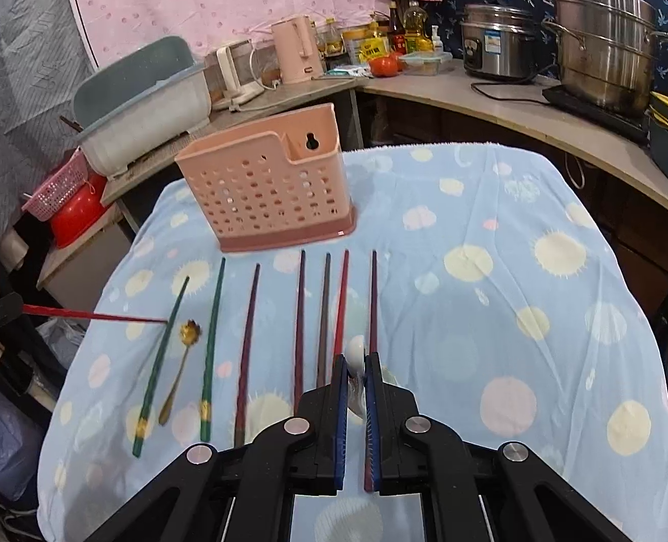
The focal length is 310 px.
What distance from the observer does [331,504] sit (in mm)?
175

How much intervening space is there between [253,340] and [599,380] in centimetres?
31.7

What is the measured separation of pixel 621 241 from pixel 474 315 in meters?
0.57

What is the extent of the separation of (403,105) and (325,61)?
381 millimetres

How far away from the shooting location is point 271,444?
0.06 meters

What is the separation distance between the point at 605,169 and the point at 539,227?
0.871 ft

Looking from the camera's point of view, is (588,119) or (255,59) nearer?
(588,119)

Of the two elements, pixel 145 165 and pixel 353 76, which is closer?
pixel 145 165

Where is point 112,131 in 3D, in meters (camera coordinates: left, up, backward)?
(0.572, 0.363, -0.598)

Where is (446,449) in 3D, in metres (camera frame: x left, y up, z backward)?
(-0.024, -0.039, -0.058)

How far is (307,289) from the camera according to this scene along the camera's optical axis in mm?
325

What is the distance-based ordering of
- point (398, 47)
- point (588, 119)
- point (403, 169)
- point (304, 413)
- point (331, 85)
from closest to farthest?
point (304, 413)
point (403, 169)
point (588, 119)
point (331, 85)
point (398, 47)

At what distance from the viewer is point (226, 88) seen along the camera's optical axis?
0.87 metres

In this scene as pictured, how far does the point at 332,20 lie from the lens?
0.96 metres

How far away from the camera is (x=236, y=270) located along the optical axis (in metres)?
0.38

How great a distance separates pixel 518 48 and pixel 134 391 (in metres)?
1.14

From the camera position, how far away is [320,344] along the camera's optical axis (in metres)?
0.27

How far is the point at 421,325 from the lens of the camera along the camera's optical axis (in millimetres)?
262

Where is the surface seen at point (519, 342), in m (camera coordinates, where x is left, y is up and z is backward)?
(-0.153, -0.059, -0.224)

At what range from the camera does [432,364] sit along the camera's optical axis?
0.771 ft

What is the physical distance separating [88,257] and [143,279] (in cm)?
48.5

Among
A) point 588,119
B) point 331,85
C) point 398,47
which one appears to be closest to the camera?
point 588,119

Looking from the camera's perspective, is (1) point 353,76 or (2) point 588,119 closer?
(2) point 588,119
